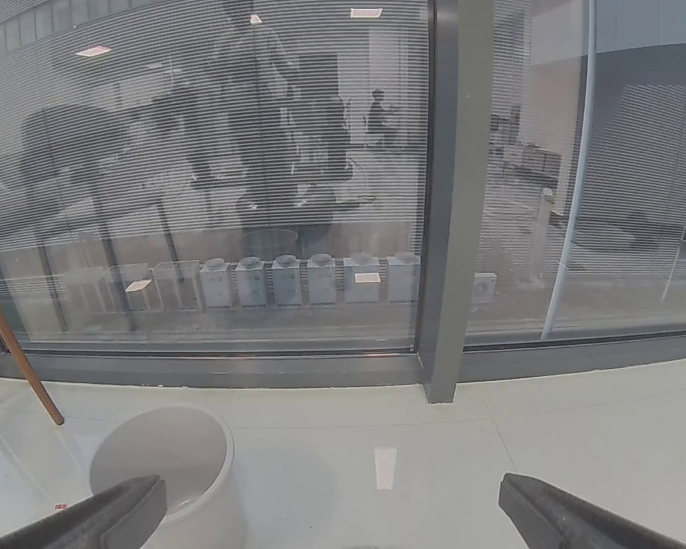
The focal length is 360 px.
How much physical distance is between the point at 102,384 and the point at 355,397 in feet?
2.415

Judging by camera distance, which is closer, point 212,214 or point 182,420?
point 182,420

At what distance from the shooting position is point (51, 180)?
2.522ft

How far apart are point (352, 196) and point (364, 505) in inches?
25.84

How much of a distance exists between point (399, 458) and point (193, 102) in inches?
35.53

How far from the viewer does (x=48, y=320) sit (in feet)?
3.047

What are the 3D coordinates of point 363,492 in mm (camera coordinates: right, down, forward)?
(42, 426, 630)

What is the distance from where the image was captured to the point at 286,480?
64.0 centimetres

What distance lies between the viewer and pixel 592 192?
0.839m

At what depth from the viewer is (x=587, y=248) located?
904 millimetres

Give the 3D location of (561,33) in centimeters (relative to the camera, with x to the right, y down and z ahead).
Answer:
(51.2, -57.4, 68.5)

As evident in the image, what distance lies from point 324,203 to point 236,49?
393mm

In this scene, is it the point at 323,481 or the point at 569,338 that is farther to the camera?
the point at 569,338

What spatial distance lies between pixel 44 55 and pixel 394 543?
51.57 inches

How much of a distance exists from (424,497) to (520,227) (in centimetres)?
68.3

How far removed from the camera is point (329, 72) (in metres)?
0.711

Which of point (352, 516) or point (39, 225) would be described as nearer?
point (352, 516)

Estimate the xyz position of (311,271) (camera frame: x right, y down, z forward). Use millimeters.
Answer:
(-80, -9, 899)

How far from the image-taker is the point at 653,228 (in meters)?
0.880

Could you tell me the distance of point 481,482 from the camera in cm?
64.5

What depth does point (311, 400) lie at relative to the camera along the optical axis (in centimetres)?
87.6
